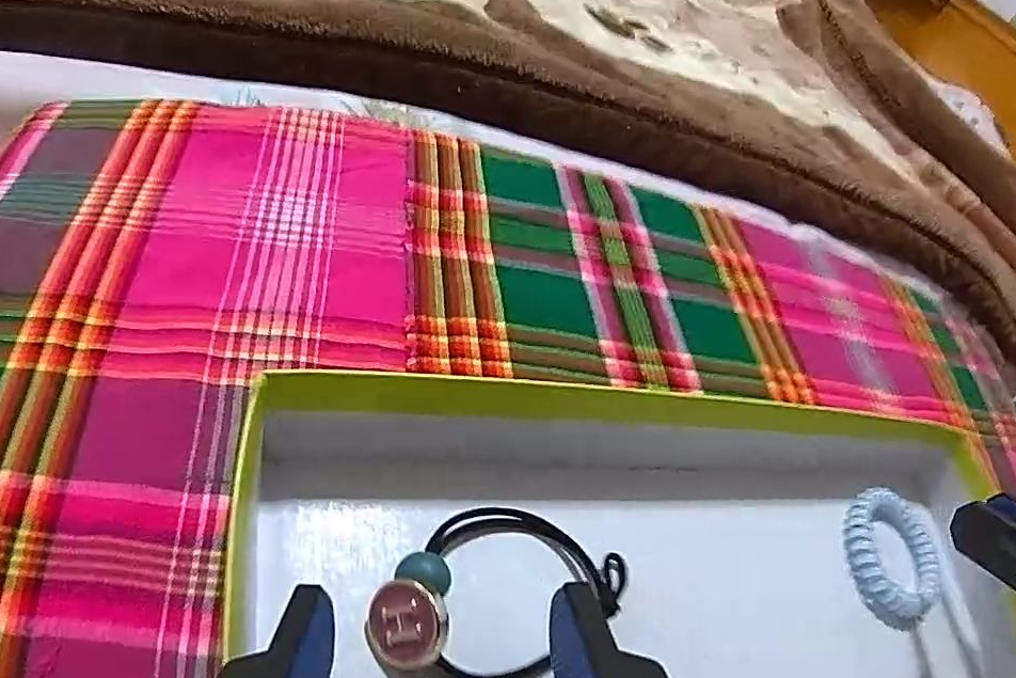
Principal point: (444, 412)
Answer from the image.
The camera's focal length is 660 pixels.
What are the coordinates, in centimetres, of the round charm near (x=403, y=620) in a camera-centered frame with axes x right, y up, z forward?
(-0.8, -4.2, 14.3)
